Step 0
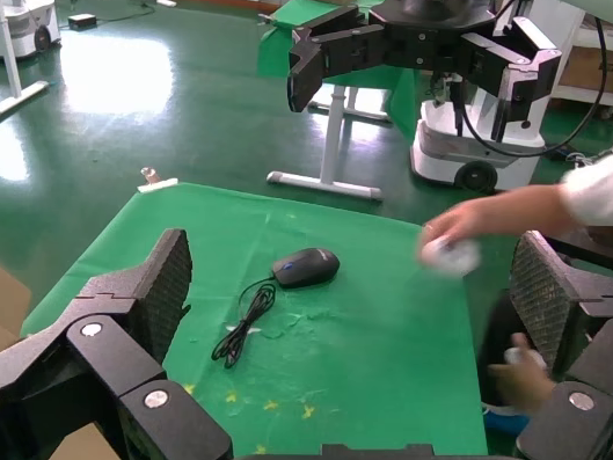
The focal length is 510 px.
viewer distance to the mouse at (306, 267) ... 75.5 cm
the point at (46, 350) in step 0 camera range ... 10.3 cm
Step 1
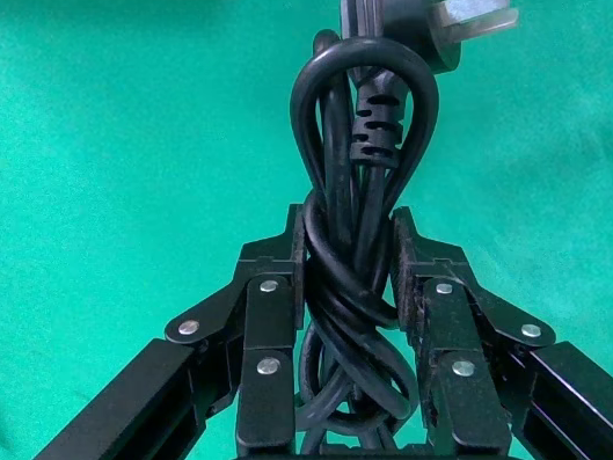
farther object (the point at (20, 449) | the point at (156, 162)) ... The point at (20, 449)
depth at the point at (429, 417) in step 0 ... 59.0 cm
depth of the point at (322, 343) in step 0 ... 67.5 cm
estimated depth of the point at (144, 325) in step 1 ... 29.0 cm
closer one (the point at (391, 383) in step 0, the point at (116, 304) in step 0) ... The point at (116, 304) in step 0
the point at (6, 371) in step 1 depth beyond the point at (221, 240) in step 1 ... 5.0 cm
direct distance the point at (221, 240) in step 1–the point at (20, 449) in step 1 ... 20.0 cm
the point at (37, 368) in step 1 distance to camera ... 31.3 cm
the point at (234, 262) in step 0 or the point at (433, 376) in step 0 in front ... The point at (433, 376) in step 0
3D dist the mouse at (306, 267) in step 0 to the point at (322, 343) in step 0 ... 12.5 cm
